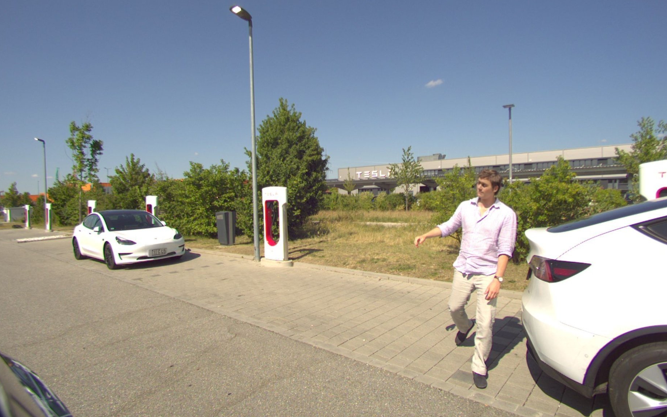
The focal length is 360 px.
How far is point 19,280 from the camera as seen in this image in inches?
299

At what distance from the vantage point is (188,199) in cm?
1470

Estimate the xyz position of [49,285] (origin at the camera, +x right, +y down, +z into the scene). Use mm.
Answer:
(-5604, 1478, 7002)

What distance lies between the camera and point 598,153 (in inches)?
2231

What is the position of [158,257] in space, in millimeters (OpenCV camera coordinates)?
(-4434, 1212, 9062)

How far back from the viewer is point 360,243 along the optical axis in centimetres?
1091

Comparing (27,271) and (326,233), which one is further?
(326,233)

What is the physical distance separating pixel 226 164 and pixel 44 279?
29.6ft

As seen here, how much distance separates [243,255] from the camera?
9696mm

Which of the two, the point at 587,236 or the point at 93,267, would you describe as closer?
the point at 587,236

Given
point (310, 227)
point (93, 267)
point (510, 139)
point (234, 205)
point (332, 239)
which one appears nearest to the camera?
point (93, 267)

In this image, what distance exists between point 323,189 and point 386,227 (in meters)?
3.22

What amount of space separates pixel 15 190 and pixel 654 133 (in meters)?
70.6

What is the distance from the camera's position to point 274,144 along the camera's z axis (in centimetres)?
1571

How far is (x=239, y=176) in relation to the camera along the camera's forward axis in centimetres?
1258

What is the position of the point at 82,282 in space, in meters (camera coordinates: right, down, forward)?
(-5.29, 1.51, 7.50)

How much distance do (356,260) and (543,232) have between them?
5405 mm

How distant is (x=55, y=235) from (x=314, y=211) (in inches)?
634

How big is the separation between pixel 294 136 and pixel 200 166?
13.6 feet

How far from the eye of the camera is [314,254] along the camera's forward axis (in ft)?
29.6

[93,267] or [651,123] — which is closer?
[93,267]

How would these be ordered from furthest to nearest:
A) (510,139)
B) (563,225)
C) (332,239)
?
(510,139), (332,239), (563,225)

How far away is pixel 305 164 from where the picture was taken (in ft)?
49.8
